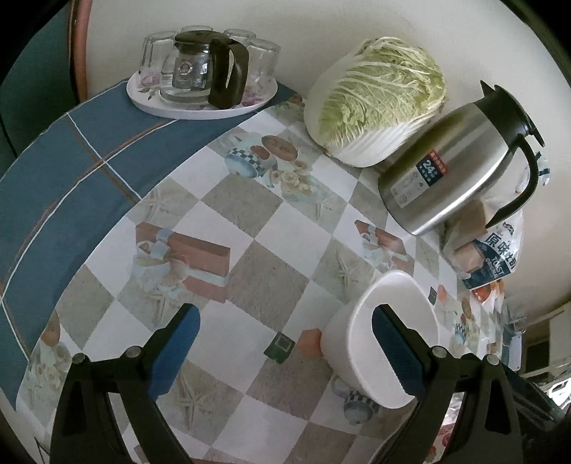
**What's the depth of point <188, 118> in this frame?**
24.0 centimetres.

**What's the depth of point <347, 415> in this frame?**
16.3 centimetres.

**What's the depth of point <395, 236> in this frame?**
28.8 centimetres.

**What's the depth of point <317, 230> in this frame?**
23.8 centimetres.

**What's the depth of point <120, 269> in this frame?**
14.9 centimetres.

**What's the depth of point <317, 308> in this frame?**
20.1 centimetres.

